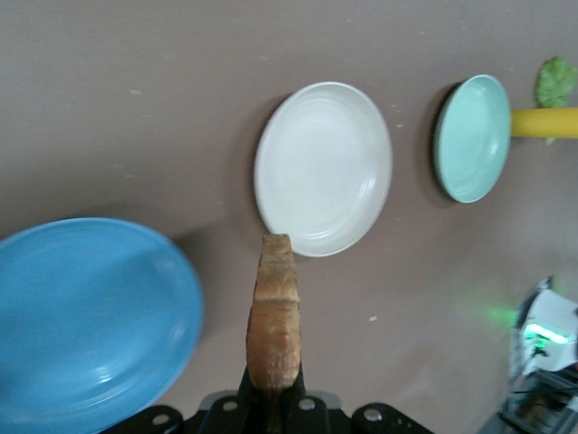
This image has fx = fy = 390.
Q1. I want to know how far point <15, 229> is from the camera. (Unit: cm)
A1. 31

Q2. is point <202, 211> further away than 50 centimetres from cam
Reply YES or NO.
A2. NO

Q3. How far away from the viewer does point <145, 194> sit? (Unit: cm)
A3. 36

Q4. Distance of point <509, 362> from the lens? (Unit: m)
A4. 0.95

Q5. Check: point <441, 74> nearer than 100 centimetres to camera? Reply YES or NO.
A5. YES

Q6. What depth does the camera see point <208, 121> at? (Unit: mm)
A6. 382

